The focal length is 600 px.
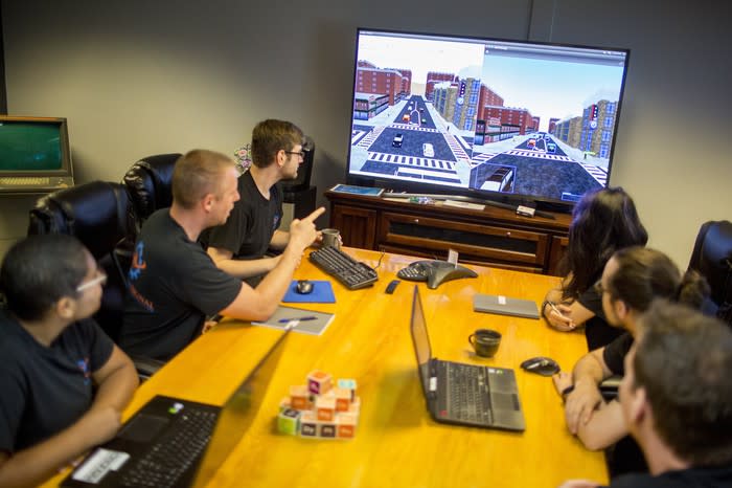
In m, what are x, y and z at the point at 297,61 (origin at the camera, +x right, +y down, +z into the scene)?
(-0.49, -1.30, 4.29)

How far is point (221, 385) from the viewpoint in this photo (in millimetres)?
1559

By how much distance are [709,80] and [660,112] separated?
339 mm

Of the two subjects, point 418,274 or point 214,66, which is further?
point 214,66

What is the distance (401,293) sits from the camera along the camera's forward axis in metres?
2.33

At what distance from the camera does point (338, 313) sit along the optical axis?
2.09 m

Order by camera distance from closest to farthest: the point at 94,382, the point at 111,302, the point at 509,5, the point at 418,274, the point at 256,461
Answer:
1. the point at 256,461
2. the point at 94,382
3. the point at 111,302
4. the point at 418,274
5. the point at 509,5

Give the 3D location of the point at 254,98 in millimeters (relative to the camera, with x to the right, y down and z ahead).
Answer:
(-814, -1059, 4410)

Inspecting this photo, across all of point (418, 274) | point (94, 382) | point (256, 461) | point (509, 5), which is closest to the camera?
point (256, 461)

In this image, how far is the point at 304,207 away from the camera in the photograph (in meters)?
4.14

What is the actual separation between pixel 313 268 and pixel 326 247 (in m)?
0.17

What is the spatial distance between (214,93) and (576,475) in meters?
3.85

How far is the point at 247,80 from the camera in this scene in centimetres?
439

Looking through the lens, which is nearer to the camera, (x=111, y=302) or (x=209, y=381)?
(x=209, y=381)

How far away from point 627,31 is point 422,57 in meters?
1.30

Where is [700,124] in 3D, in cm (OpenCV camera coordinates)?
(215, -77, 388)

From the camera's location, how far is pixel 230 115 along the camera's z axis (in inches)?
176

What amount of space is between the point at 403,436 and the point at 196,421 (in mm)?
481

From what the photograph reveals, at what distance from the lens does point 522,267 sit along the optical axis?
3850mm

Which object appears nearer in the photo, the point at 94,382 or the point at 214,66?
the point at 94,382

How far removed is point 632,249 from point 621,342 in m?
0.31

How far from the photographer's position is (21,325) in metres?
1.32

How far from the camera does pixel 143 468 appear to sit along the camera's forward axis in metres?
1.20
